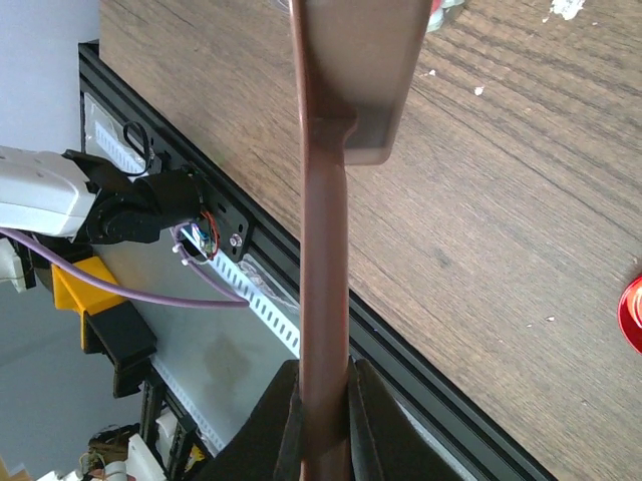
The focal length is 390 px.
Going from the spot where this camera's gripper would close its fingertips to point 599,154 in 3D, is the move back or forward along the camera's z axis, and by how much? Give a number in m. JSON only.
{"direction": "forward", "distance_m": 0.120}

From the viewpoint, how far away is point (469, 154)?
26.0cm

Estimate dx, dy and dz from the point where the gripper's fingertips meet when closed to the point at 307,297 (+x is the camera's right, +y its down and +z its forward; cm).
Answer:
(-0.4, -2.3, -1.7)

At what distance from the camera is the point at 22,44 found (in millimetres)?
520

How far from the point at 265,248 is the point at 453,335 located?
216 millimetres

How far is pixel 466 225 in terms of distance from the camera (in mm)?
277

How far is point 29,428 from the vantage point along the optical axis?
2.61 meters

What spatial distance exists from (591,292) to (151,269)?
59.7cm

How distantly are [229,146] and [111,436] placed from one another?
2.61 meters

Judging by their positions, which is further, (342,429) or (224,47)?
(224,47)

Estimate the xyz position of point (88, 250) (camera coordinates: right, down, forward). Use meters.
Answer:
(-0.459, 0.019, 0.774)

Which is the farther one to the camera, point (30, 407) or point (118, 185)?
point (30, 407)

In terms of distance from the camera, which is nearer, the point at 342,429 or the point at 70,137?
the point at 342,429

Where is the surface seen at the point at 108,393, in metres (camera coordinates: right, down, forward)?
(-1.563, 1.137, 2.881)

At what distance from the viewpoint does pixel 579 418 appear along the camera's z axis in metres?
0.27

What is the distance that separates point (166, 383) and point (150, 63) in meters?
0.59

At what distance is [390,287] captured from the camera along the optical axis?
0.34 m

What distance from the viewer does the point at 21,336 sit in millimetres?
2801

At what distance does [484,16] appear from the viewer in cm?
23.0

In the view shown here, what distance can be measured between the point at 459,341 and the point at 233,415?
1.448 ft

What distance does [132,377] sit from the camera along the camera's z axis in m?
0.72

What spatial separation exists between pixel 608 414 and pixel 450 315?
116mm

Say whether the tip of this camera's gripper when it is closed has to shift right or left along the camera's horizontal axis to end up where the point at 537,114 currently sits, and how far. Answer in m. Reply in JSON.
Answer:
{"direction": "right", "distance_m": 0.127}

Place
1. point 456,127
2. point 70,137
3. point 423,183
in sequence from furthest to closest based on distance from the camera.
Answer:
point 70,137
point 423,183
point 456,127

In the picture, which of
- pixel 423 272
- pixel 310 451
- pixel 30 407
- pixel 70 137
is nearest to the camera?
pixel 310 451

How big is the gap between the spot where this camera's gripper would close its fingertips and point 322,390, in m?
0.02

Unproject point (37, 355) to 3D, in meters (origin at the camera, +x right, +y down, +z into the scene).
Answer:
(-2.033, 0.830, 2.797)
